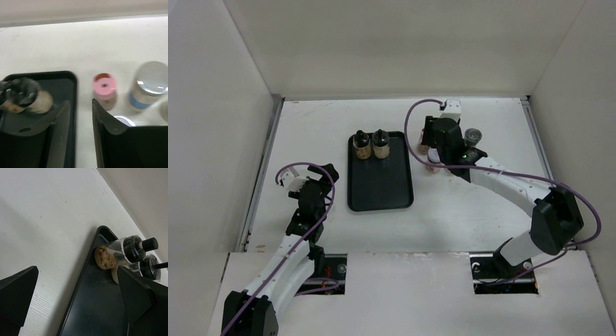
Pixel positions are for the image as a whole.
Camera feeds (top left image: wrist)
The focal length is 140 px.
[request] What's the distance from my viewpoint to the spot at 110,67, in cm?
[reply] about 39.8 centimeters
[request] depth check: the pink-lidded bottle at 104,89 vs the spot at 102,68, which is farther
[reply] the spot at 102,68
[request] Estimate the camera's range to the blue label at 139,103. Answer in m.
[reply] about 0.267 meters
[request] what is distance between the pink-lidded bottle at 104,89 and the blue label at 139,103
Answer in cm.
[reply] about 7.4 centimeters
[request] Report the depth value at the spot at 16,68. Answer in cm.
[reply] about 45.2 centimeters
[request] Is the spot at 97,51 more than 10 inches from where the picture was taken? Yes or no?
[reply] yes
